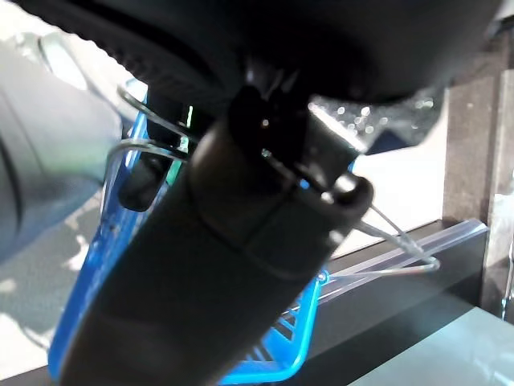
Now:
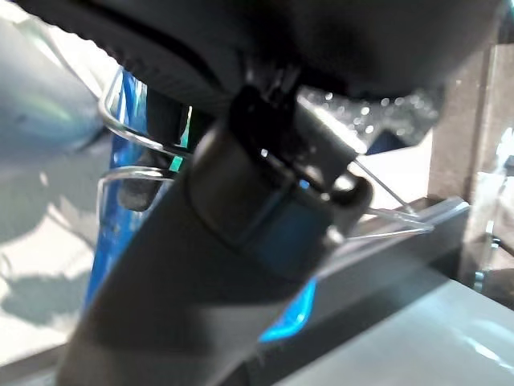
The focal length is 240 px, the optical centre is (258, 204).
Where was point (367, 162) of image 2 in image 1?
[380, 182]
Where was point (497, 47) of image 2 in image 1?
[507, 72]
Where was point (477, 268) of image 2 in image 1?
[502, 295]
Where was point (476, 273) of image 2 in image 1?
[502, 300]
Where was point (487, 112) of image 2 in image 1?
[501, 134]
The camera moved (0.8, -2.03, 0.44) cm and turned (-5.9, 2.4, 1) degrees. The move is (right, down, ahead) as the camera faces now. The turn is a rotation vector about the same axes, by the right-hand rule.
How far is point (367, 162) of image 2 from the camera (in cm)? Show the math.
Same point in image 1: (380, 182)
Lens distortion: small
Corrected for the turn = (380, 182) rotated by (5.9, -2.4, -1) degrees = (369, 155)
Shift in y = 155 − 162 = -7 px, too small to triangulate
Depth by eye ≈ 74.1 cm
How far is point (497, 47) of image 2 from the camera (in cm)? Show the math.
Same point in image 1: (507, 72)
Lens distortion: too large to triangulate
Depth by eye ≈ 61.6 cm
